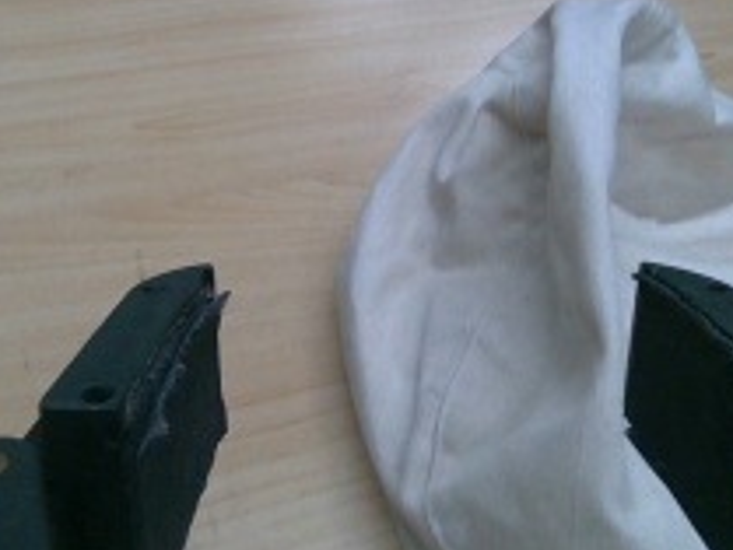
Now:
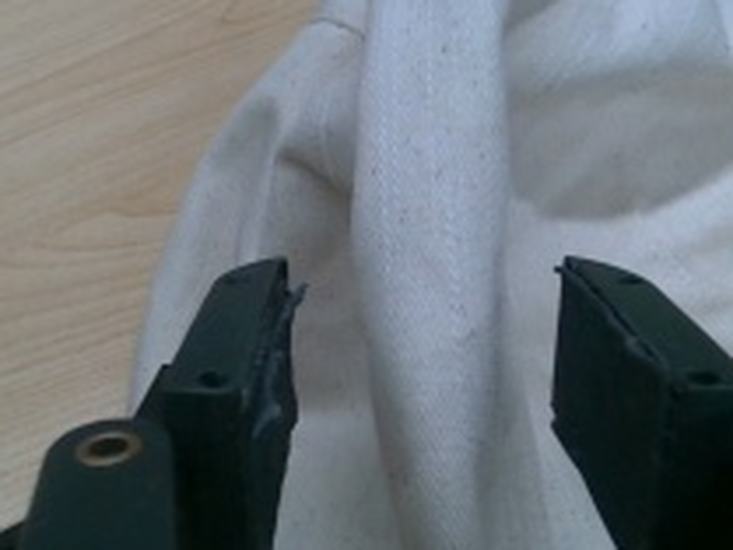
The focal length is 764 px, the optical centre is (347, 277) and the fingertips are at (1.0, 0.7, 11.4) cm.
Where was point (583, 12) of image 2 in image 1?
[642, 73]
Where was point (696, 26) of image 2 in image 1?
[699, 96]
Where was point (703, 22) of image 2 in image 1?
[703, 96]
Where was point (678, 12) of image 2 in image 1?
[690, 87]
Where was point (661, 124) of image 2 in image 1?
[669, 179]
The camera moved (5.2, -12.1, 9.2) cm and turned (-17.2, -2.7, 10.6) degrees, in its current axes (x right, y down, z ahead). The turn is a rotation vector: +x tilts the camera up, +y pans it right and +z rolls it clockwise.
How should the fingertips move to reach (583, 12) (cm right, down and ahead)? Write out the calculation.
In image 1: (642, 73)
Lens distortion: small
Without the rotation = (642, 73) rotated by (17.2, 2.7, -10.6) degrees = (660, -278)
Disparity in y = -278 - 12 = -290 px
Pixels from centre = -278 - 277 = -555 px
Depth = (focal length * move down - pixels from centre * move ahead) / disparity = (764 * (-12.1) - (-555) * 9.2) / (-290) = (-9244.4 - (-5106)) / (-290) = -4138.4 / (-290) = 14.3 cm
Right of the camera = (x - centre x) * depth / focal length = (583 - 347) * 14.3 / 764 = 4.4 cm
Down from the camera = (y - centre y) * depth / focal length = (12 - 277) * 14.3 / 764 = -5.0 cm
Offset = (right, down, depth) - fingertips = (4.4, -5.0, 14.3) - (1.0, 0.7, 11.4) = (3.4, -5.7, 2.9) cm
Between the fingers? no
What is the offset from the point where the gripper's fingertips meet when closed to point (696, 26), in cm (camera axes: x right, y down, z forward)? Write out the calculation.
In image 1: (699, 96)
Lens distortion: small
Without the rotation = (699, 96) rotated by (17.2, 2.7, -10.6) degrees = (730, -262)
Disparity in y = -262 - 26 = -288 px
Pixels from centre = -262 - 277 = -539 px
Depth = (focal length * move down - pixels from centre * move ahead) / disparity = (764 * (-12.1) - (-539) * 9.2) / (-288) = (-9244.4 - (-4958.8)) / (-288) = -4285.6 / (-288) = 14.9 cm
Right of the camera = (x - centre x) * depth / focal length = (696 - 347) * 14.9 / 764 = 6.8 cm
Down from the camera = (y - centre y) * depth / focal length = (26 - 277) * 14.9 / 764 = -4.9 cm
Offset = (right, down, depth) - fingertips = (6.8, -4.9, 14.9) - (1.0, 0.7, 11.4) = (5.8, -5.6, 3.5) cm
Between the fingers? no
